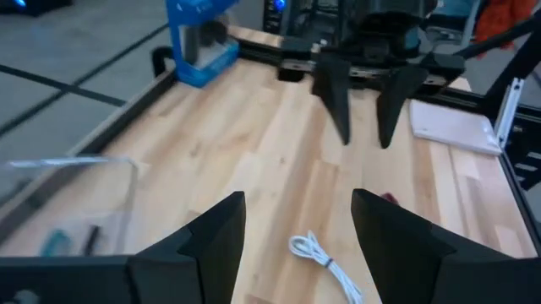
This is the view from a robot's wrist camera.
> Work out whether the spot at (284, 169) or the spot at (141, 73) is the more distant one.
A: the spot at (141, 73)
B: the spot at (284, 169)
A
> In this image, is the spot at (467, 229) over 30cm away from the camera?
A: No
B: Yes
B
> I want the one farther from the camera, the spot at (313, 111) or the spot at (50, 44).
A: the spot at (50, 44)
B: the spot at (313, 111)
A
